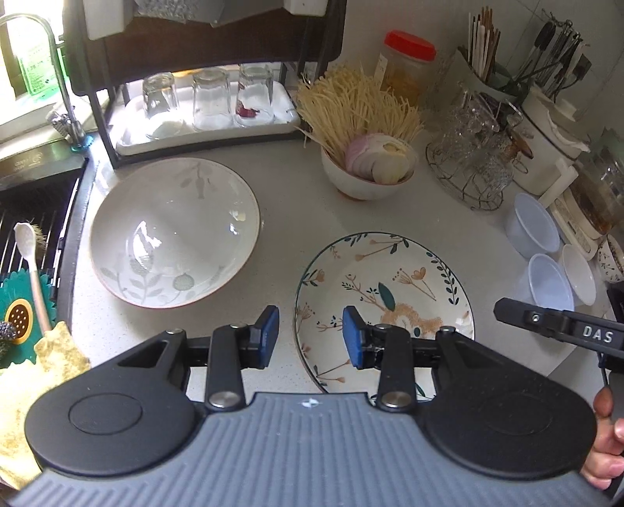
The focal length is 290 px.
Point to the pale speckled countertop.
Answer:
(281, 164)

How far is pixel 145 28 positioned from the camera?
0.251 m

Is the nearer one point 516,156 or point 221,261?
point 221,261

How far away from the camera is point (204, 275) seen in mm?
273

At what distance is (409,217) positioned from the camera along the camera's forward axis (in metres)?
0.378

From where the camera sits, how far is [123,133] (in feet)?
1.130

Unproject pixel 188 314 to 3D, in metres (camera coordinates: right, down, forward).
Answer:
(-0.117, 0.067, 0.258)

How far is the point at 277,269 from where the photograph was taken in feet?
0.993

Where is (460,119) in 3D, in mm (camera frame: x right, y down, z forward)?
(225, -188, 370)

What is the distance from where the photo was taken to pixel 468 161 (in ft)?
1.217

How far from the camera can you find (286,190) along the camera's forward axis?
0.361 meters

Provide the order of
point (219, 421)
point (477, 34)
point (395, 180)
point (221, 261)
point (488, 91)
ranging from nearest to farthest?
point (219, 421), point (221, 261), point (395, 180), point (477, 34), point (488, 91)

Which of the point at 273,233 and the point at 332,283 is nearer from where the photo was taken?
the point at 332,283

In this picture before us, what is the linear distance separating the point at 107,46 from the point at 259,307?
0.386 meters

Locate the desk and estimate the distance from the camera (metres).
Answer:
[281, 187], 0.362 metres

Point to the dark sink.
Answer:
(35,203)

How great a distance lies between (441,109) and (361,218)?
0.329 meters

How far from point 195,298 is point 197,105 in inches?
11.74

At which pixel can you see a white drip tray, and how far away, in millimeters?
[129, 105], 376 millimeters

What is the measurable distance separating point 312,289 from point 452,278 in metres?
0.148

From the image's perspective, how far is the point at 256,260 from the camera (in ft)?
0.991

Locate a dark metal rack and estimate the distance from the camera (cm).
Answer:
(103,128), 27.3 cm

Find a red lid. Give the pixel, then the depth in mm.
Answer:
(410, 46), 378 mm
